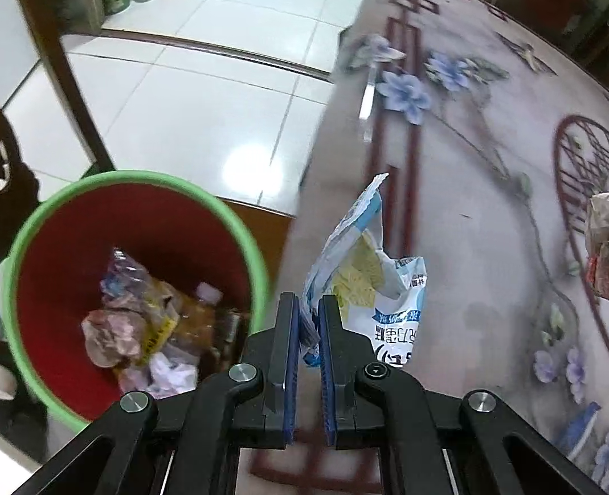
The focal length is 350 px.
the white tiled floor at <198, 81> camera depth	116.5cm
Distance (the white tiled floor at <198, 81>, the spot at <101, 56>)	48.6cm
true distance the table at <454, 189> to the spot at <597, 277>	14.0cm
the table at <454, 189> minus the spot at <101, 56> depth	-86.0cm
